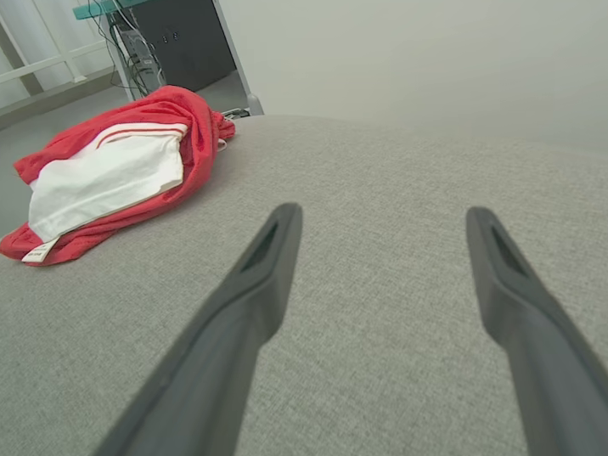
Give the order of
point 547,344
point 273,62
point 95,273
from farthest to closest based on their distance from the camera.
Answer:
point 273,62
point 95,273
point 547,344

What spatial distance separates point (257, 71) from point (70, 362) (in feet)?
2.996

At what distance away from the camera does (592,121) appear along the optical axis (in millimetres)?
527

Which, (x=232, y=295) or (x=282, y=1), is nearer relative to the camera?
(x=232, y=295)

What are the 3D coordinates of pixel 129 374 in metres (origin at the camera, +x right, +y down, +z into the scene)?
(-0.093, 0.080, 0.255)

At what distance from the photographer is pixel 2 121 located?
2.608 m

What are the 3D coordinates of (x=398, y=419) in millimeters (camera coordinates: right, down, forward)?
(40, 81, 177)

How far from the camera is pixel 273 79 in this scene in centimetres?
103.6

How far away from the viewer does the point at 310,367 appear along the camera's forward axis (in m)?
0.214

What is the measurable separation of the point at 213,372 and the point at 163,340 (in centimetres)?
21.3

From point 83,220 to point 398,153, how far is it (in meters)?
0.276

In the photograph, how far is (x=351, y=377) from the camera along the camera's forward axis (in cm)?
20.2

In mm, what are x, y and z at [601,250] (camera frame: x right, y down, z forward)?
(167, 14, 209)

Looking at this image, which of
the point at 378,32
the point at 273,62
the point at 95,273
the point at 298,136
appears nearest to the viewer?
the point at 95,273

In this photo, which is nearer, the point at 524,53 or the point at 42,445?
the point at 42,445

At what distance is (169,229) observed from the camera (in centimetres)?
37.3

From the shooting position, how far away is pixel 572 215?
242 mm

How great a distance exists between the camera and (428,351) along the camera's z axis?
0.197m

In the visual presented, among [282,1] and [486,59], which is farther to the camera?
[282,1]

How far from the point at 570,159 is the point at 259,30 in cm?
84.0

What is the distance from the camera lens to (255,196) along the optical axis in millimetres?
379

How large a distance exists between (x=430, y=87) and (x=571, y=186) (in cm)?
49.2

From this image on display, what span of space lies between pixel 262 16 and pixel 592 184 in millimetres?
854
